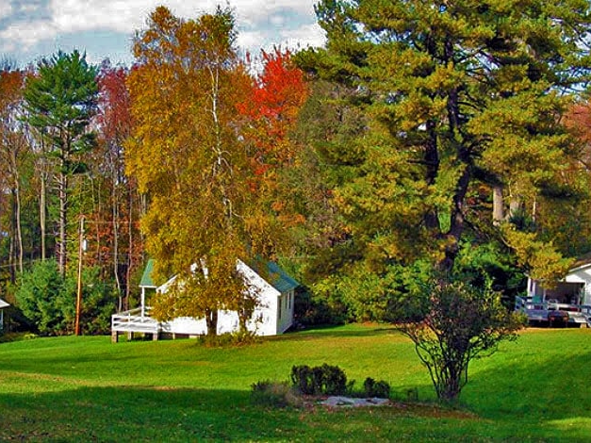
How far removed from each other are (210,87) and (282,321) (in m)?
14.6

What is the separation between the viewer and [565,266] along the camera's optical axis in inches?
991

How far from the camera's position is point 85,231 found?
4801 centimetres

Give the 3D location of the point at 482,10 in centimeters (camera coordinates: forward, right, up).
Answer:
(2446, 681, 770)

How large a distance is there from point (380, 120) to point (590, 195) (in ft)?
29.1

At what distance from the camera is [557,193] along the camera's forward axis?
1021 inches

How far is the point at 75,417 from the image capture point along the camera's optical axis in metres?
11.3

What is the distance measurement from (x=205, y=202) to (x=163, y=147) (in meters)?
2.52

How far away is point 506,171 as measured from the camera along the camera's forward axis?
81.1 ft

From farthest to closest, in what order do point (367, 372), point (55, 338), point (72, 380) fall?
point (55, 338) > point (367, 372) > point (72, 380)

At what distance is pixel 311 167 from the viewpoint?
39880 millimetres

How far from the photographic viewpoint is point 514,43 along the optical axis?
24.0m

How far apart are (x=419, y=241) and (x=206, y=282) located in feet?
26.9

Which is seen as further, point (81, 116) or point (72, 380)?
point (81, 116)

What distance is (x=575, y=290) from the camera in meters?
37.4

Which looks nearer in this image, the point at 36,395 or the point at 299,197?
the point at 36,395

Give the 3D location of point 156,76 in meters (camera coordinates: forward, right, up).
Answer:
(24.33, -5.10, 5.32)

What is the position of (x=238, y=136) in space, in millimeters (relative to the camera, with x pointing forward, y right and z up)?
(25843, -2242, 3323)

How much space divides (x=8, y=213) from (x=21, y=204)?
1942 mm

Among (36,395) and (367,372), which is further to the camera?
(367,372)

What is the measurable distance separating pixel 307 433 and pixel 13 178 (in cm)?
4252

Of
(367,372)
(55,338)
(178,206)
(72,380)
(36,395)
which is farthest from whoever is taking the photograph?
(55,338)

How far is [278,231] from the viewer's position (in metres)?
25.4
